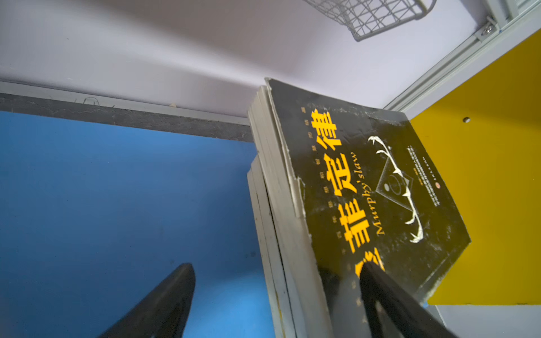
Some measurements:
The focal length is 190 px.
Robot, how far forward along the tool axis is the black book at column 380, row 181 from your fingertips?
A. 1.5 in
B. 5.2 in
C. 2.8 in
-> C. 2.8 in
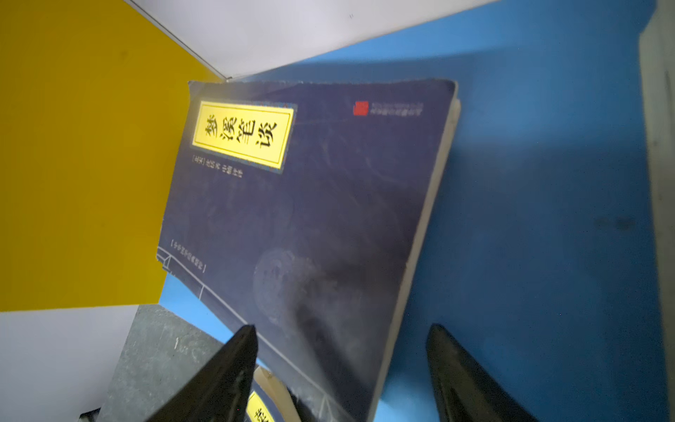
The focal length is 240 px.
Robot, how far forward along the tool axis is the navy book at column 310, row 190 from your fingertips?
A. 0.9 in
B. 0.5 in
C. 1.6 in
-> C. 1.6 in
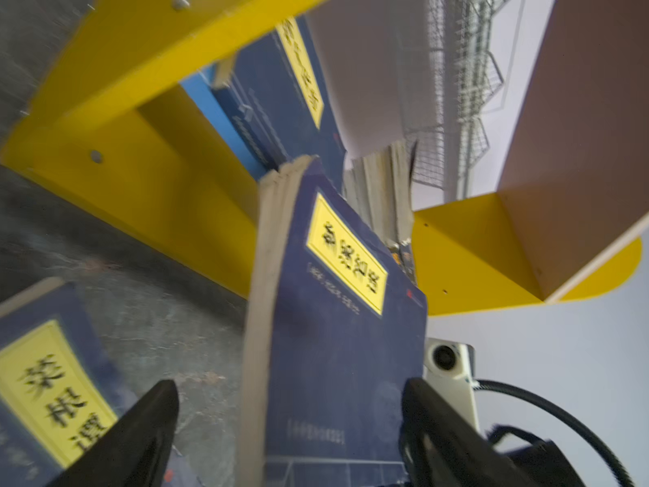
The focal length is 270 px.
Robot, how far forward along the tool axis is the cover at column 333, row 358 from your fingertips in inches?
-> 1.4 in
